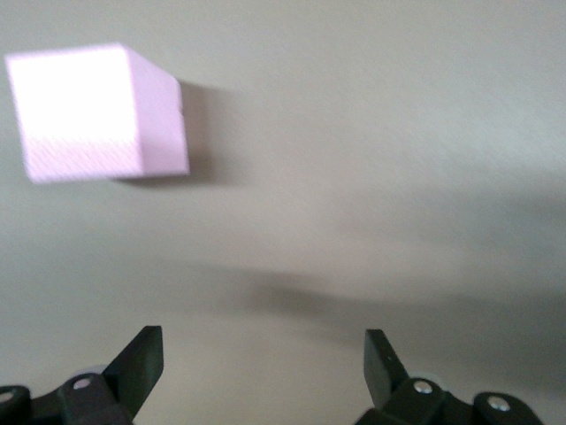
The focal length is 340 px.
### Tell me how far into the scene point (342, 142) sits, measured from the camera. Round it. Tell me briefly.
The z-distance from the camera to point (342, 142) is 22 centimeters.

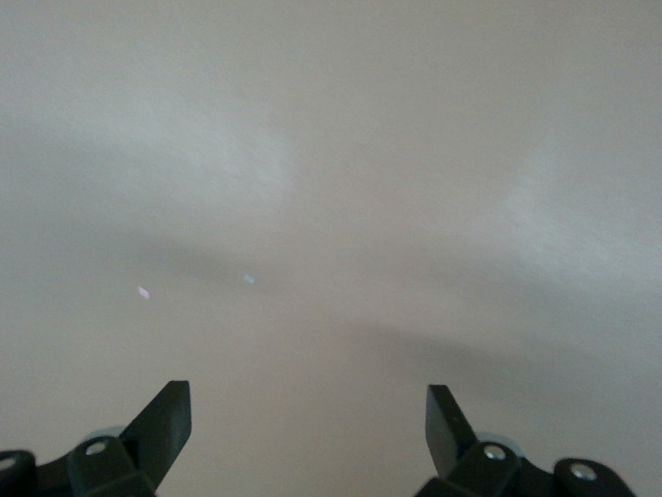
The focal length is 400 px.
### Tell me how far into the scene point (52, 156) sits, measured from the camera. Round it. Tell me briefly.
The z-distance from the camera to point (52, 156) is 36 centimeters.

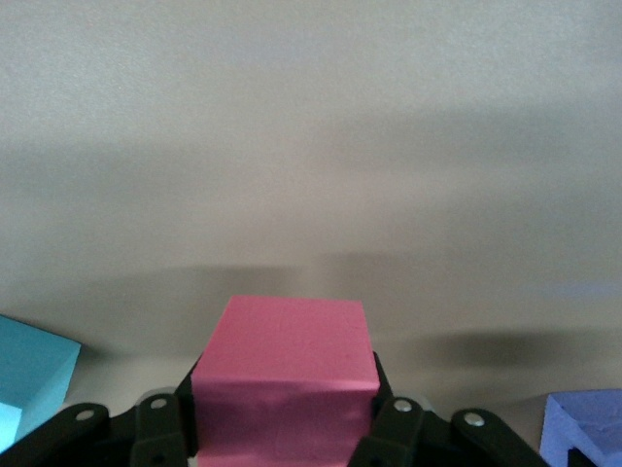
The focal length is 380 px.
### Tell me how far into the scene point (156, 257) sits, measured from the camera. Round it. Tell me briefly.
The z-distance from the camera to point (156, 257) is 24 centimeters.

